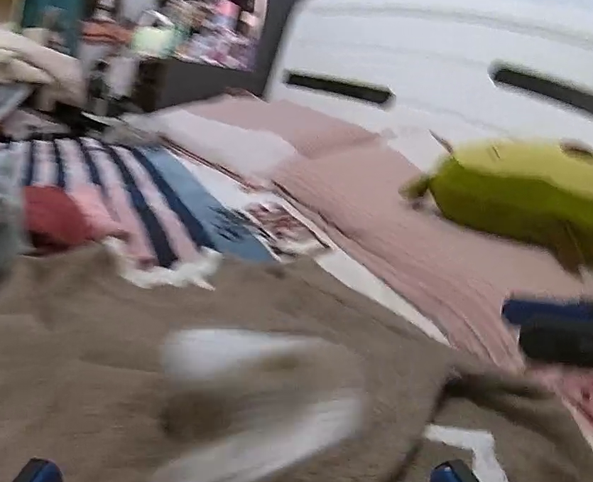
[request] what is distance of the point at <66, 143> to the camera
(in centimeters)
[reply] 111.9 cm
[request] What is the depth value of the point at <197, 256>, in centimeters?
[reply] 55.3 cm
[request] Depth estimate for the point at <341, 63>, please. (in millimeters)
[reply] 1303 mm
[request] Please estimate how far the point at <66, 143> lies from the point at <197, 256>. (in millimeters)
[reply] 836 mm
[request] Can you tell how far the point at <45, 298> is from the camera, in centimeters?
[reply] 32.4 cm
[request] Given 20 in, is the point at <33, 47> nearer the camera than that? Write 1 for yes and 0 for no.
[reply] 0
